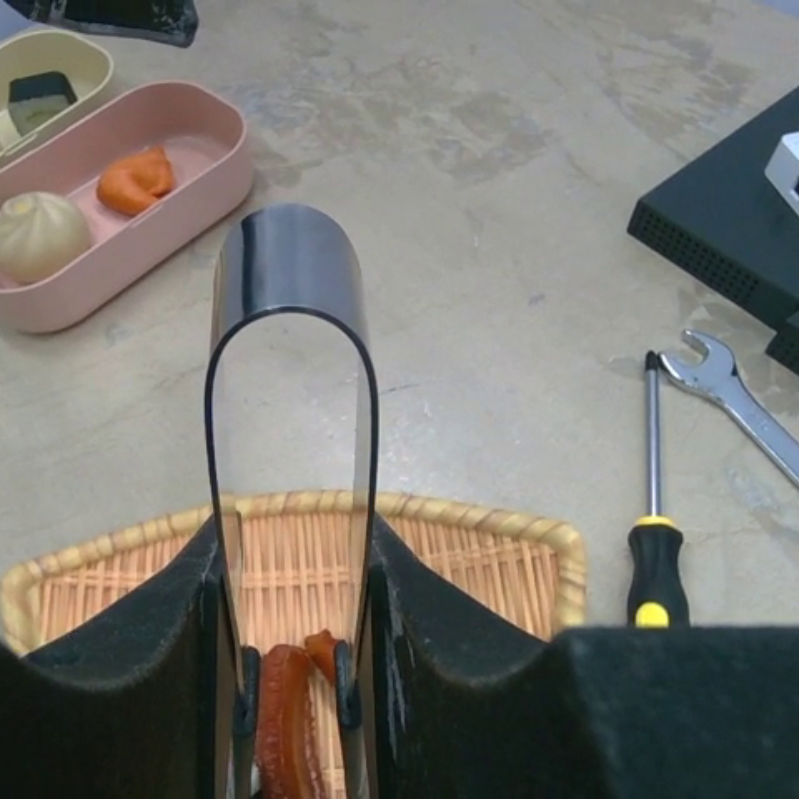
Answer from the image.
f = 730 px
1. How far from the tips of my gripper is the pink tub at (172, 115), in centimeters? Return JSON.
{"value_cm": 40.2}
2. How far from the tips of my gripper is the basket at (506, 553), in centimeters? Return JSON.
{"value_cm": 16.4}
